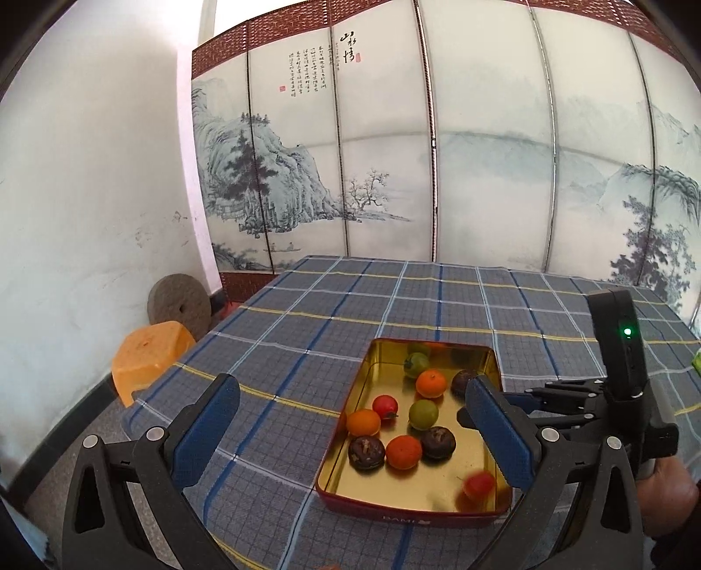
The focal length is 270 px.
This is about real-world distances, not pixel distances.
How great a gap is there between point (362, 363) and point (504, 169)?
3.007 feet

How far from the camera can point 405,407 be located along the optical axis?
0.319 meters

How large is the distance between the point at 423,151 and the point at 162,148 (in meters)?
1.527

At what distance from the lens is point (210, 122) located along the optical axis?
1.216 m

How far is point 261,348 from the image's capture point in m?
0.448

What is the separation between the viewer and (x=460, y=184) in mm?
892

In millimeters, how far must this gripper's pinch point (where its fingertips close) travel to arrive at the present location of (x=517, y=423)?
83

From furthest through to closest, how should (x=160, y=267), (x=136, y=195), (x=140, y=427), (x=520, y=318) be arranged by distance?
(x=160, y=267) → (x=136, y=195) → (x=520, y=318) → (x=140, y=427)

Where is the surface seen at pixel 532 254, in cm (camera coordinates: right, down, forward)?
(73.8, -17.1, 90.6)

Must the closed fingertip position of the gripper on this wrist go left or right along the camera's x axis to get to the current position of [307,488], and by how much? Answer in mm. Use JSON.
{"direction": "left", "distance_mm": 45}

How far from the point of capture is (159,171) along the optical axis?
4.002ft

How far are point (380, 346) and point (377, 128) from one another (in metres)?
0.987

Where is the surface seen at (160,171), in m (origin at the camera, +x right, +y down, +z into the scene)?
(-1.185, -0.775, 1.219)

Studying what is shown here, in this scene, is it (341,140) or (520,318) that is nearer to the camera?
(520,318)

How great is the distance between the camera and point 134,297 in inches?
47.02

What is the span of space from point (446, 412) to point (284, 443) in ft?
0.665

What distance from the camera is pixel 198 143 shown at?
1307mm

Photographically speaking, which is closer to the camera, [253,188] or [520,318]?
[520,318]

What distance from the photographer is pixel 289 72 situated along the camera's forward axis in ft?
3.254

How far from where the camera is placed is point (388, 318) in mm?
510

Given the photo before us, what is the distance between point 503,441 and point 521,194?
3.457 feet

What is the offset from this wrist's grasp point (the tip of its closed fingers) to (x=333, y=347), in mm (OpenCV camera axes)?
(-30, 51, 311)

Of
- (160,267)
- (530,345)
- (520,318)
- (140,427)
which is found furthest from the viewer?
(160,267)

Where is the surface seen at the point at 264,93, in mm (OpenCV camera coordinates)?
(-460, -1076, 1075)

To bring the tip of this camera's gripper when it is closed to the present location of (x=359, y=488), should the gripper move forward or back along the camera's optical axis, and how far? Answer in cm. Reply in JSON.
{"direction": "forward", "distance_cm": 9.4}

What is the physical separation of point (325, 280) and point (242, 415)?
0.430 meters

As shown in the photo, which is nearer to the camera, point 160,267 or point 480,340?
point 480,340
